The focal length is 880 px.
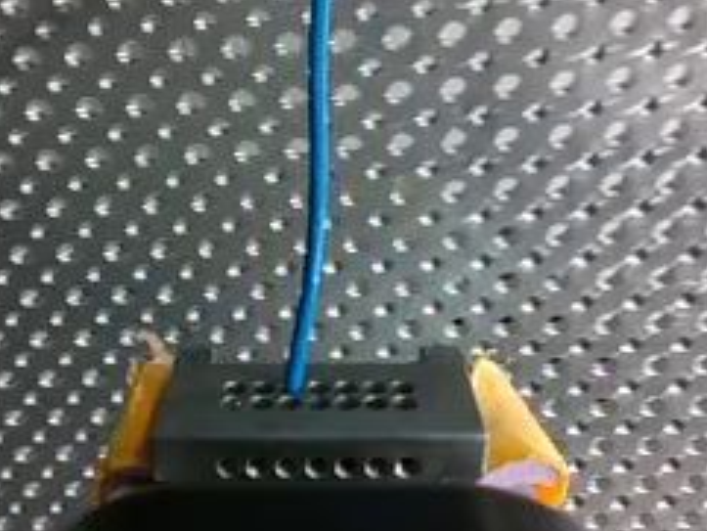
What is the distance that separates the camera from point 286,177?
347mm

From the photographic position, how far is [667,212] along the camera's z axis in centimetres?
35.0

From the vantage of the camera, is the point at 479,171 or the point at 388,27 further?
the point at 479,171

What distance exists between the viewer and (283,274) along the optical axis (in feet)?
1.196

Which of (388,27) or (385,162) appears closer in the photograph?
(388,27)

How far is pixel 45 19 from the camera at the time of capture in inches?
12.77

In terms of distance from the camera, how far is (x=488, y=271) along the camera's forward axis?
36.1 centimetres

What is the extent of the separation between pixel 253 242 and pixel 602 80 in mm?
147

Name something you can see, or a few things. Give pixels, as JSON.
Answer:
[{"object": "black perforated connector block", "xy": [318, 441]}]

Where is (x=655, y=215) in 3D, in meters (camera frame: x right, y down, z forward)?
(0.117, -0.019, 0.350)

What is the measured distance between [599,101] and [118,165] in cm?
18.5

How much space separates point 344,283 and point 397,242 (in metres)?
0.028

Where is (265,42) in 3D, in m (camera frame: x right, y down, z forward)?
(-0.033, -0.083, 0.326)

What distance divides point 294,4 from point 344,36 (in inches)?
0.85

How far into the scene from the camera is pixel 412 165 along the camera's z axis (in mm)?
344

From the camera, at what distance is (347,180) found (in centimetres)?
34.7

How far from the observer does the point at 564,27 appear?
1.065 ft

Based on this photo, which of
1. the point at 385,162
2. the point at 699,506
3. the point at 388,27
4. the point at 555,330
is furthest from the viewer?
the point at 699,506
